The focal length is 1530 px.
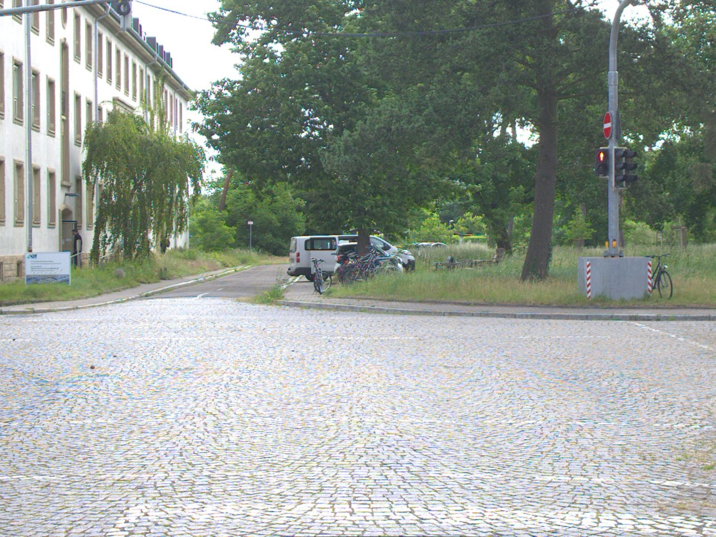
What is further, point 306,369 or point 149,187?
point 149,187

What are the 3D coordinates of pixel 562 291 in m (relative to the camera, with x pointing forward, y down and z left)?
(34.84, 0.52, -4.66)

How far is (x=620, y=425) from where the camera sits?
12654mm

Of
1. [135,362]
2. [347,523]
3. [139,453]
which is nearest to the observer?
[347,523]

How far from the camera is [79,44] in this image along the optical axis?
62257mm

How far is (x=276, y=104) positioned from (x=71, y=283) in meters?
13.3

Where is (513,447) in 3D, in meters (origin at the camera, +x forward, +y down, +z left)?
(11.12, 1.29, -1.13)

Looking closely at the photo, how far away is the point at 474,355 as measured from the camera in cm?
1991

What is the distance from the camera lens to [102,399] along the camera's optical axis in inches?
572

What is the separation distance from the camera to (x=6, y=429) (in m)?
12.4

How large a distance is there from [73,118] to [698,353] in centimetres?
4339

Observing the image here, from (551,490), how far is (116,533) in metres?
2.83

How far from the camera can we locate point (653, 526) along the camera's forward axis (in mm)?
8369

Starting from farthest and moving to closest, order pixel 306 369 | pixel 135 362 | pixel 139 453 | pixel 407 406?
pixel 135 362
pixel 306 369
pixel 407 406
pixel 139 453

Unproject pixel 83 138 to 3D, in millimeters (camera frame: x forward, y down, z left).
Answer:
(62669, -5270, 11184)

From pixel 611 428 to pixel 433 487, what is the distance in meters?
3.54

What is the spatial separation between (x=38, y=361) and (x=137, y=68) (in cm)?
6037

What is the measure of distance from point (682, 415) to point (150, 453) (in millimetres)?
5013

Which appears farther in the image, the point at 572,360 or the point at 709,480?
the point at 572,360

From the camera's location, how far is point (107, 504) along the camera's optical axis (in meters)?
8.76

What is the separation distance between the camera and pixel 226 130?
176 feet

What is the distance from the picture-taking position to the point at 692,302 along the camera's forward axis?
106ft

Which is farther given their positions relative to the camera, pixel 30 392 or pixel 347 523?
pixel 30 392
